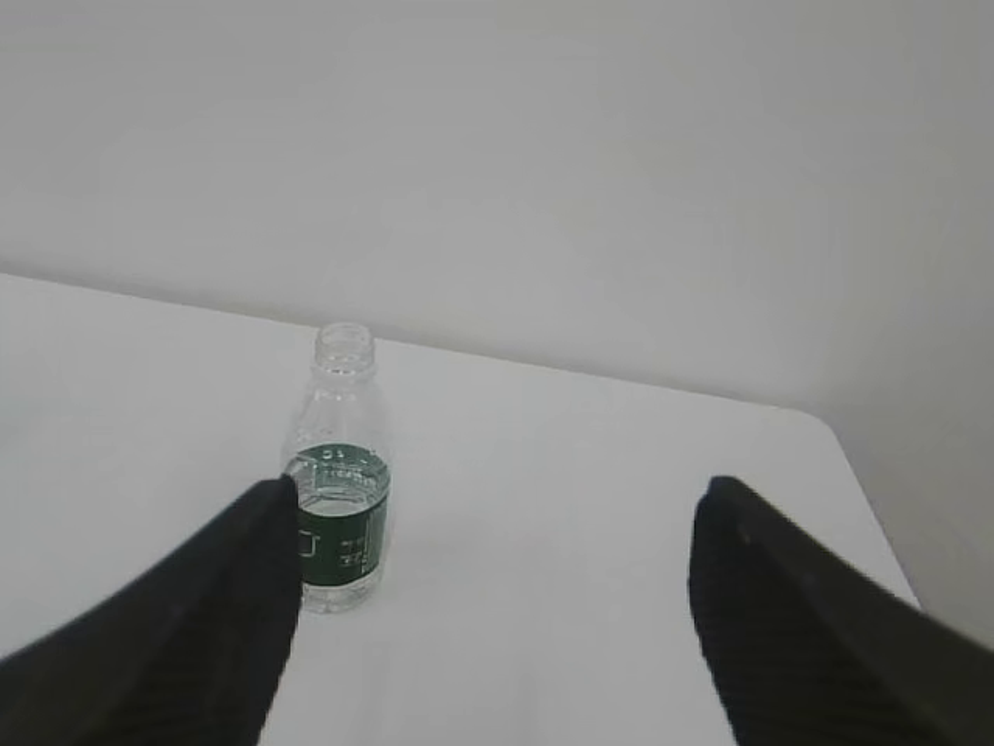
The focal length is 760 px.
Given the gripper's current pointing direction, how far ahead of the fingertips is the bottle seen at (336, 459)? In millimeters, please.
around 237 mm
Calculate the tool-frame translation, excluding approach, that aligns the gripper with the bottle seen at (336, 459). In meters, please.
0.077 m left and 0.143 m down
